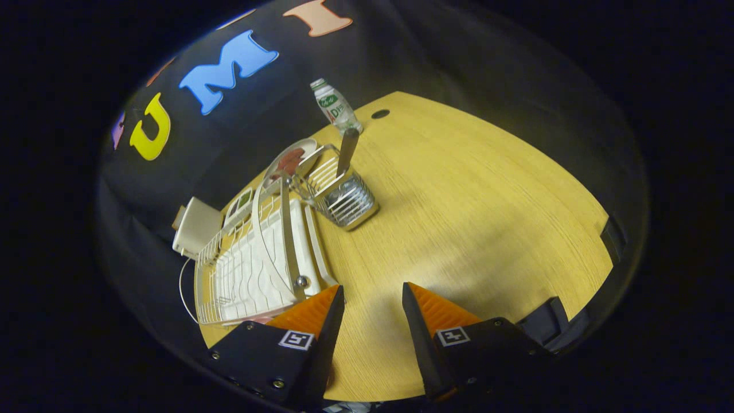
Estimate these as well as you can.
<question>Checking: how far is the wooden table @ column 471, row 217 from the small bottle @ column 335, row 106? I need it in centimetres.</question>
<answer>They're about 37.1cm apart.</answer>
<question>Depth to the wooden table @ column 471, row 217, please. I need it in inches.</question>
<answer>The camera is 7.9in from the wooden table @ column 471, row 217.</answer>
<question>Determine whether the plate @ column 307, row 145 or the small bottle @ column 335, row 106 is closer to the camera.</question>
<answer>The small bottle, it seems.</answer>
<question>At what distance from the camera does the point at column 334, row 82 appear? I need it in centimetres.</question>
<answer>Its depth is about 48.6cm.</answer>
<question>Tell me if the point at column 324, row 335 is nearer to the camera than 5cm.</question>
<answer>No.</answer>
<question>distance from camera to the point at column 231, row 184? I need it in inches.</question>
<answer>Roughly 24.7in.</answer>
